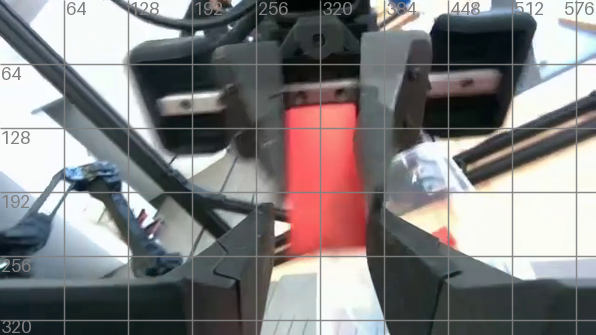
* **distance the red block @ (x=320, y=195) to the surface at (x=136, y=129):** 53 cm.
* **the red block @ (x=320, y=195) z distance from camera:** 11 cm.
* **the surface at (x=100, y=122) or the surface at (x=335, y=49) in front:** The surface at (x=335, y=49).
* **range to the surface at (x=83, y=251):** 299 cm.
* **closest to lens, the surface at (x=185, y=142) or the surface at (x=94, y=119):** The surface at (x=185, y=142).
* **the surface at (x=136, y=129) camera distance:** 55 cm.
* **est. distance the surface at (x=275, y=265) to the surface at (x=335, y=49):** 59 cm.
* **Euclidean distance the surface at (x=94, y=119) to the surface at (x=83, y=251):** 318 cm.
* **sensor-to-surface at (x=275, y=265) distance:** 67 cm.
